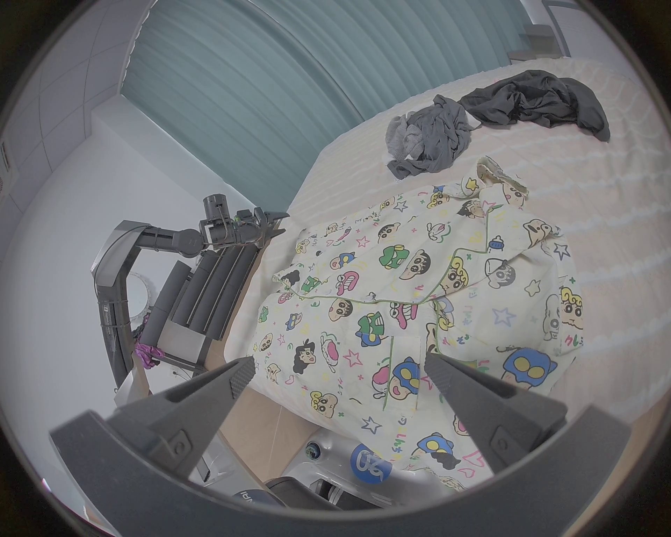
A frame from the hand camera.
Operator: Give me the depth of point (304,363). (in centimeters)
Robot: Roughly 28.6 centimeters from the viewpoint.
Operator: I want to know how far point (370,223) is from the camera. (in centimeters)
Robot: The camera is 38.4 centimeters from point (370,223).
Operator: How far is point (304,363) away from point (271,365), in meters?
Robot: About 0.094 meters apart.
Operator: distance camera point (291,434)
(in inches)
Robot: That's 25.9 inches.
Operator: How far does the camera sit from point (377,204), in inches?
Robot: It's about 16.0 inches away.
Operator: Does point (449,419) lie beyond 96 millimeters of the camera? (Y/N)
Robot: Y.
